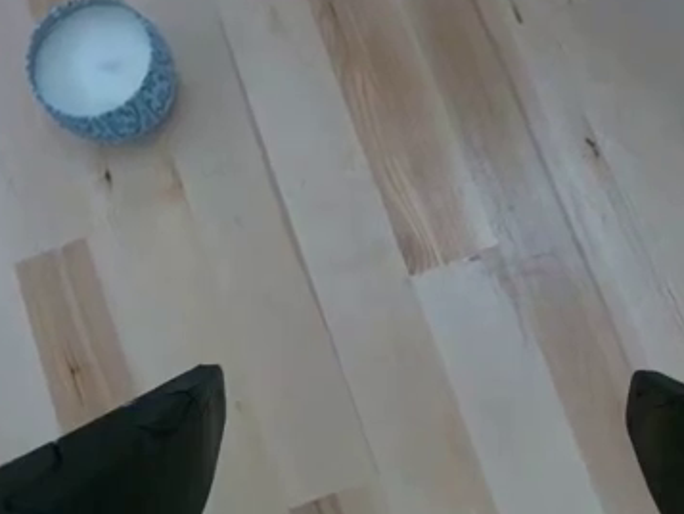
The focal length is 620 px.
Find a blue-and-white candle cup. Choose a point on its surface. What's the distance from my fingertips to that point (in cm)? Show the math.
Where the fingertips would meet: pixel (430, 393), depth ~ 10.9 cm
Blue-and-white candle cup: pixel (98, 64), depth ~ 27.8 cm
Ahead = object depth - fingertip depth = 27.8 - 10.9 = 16.9 cm
Right of the fingertips ~ -13.3 cm
Down from the fingertips ~ -11.9 cm
Straight-line distance = sqrt(ahead**2 + right**2 + down**2) = sqrt(16.9**2 + (-13.3)**2 + (-11.9)**2) = 24.6 cm
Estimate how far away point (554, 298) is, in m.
0.29
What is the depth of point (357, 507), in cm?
27.9
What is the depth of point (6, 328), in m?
0.30
